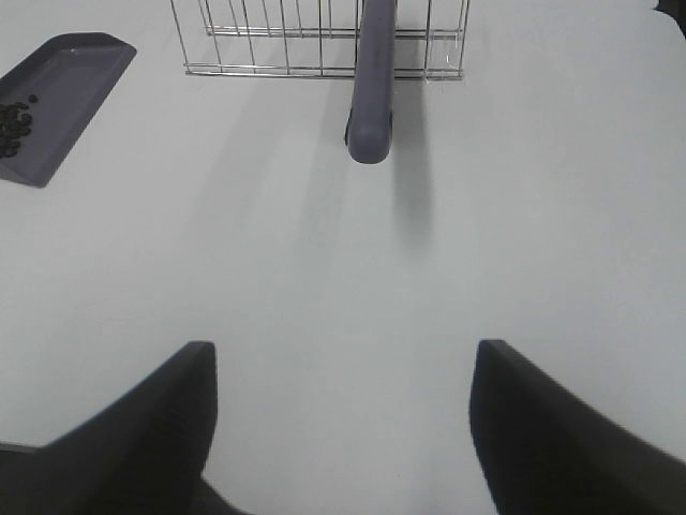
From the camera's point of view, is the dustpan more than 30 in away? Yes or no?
No.
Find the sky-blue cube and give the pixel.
Can't see any sky-blue cube.
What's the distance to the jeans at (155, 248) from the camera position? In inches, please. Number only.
Not in this picture.
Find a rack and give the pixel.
(268, 49)
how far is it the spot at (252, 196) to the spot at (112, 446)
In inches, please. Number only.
16.0
